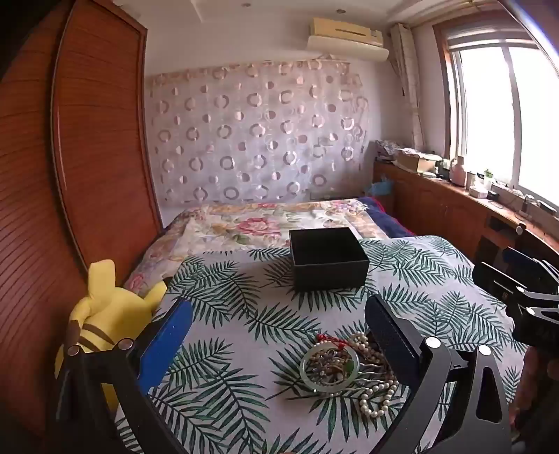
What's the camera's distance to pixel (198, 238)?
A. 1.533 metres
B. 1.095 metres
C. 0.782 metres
B
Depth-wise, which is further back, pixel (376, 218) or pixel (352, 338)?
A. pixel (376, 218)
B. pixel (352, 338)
A
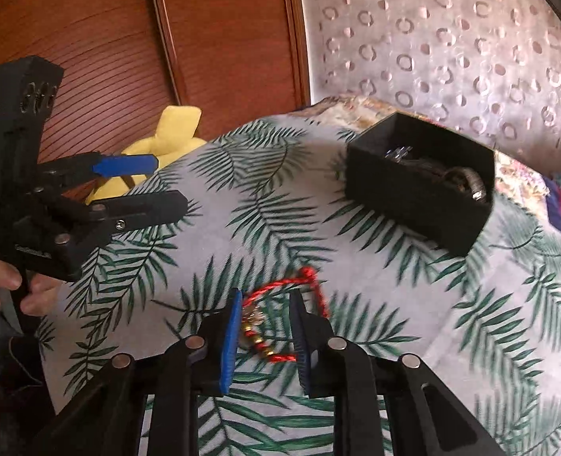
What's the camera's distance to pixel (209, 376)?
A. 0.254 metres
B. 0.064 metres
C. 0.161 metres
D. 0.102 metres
B
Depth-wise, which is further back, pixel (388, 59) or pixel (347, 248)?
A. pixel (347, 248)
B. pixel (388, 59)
B
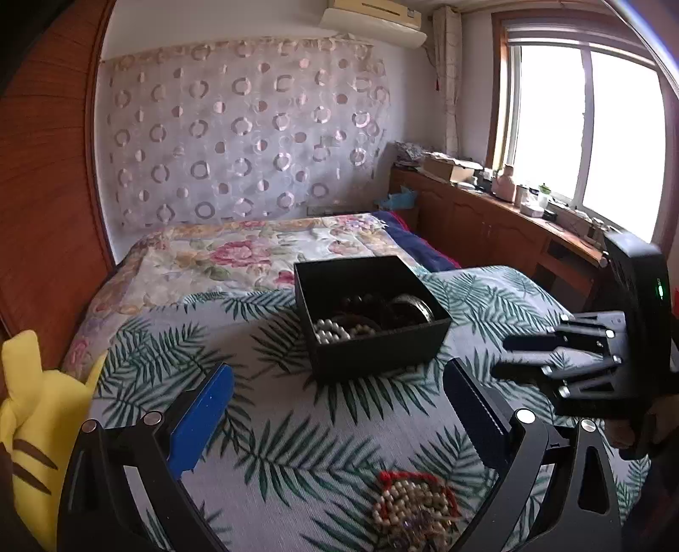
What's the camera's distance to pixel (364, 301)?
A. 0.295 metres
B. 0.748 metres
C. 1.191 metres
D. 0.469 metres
A
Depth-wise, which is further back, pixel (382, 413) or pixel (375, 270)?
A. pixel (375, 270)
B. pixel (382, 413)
A
